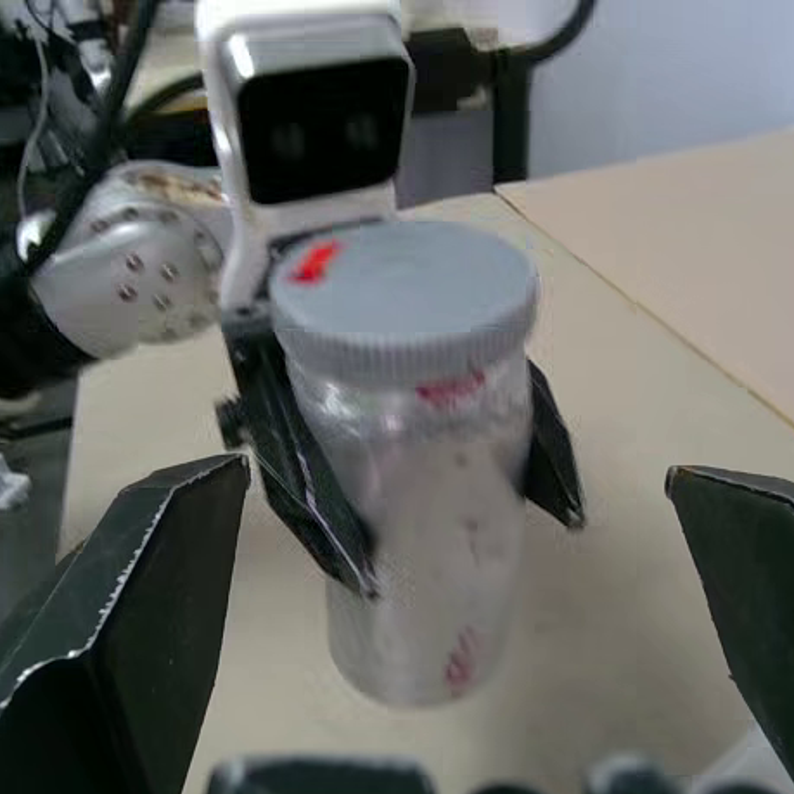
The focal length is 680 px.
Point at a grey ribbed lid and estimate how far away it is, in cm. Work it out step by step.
Pixel: (383, 303)
Opposite edges: (272, 303), (535, 303)
Size in the image = 535 - 272 = 263 px
Real size ≈ 4.8 cm
Depth = focal length · real size / size in the image = 680 · 4.8 / 263 = 12.4 cm
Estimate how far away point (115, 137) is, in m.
0.18
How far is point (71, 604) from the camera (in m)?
0.06
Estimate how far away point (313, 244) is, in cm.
15.3
